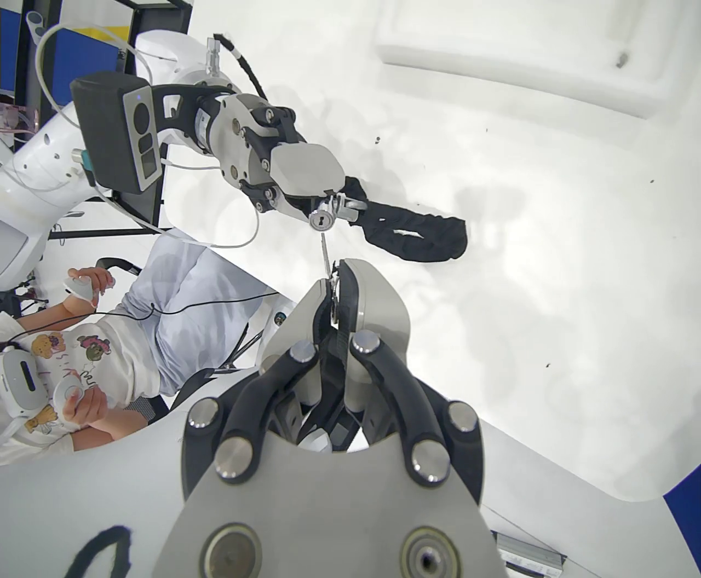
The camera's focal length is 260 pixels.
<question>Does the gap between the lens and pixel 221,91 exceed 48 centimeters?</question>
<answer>No.</answer>
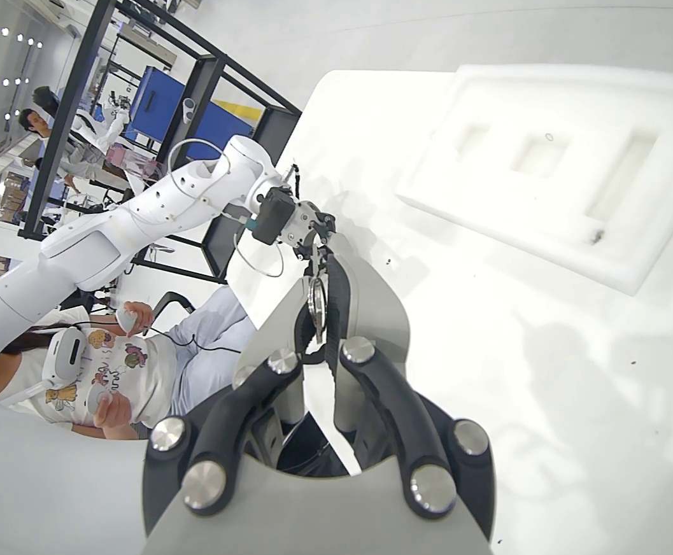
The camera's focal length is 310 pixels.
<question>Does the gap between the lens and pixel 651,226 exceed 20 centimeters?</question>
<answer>Yes.</answer>
